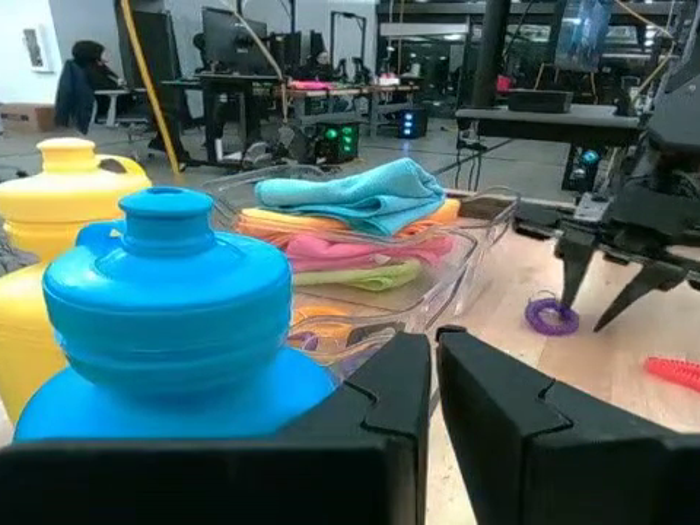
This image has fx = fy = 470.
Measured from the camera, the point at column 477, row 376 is 7.4 centimeters away.
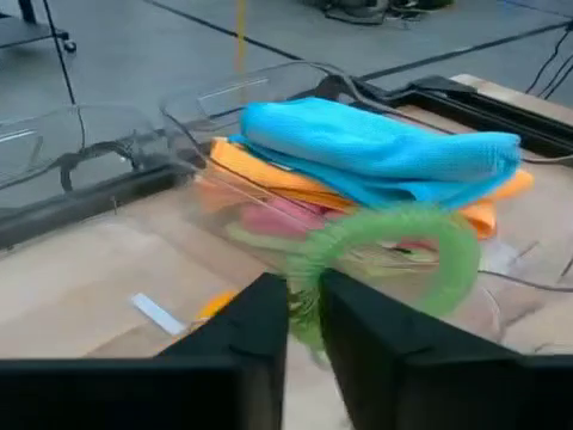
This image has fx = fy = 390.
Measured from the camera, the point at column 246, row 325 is 6.8 centimeters away.
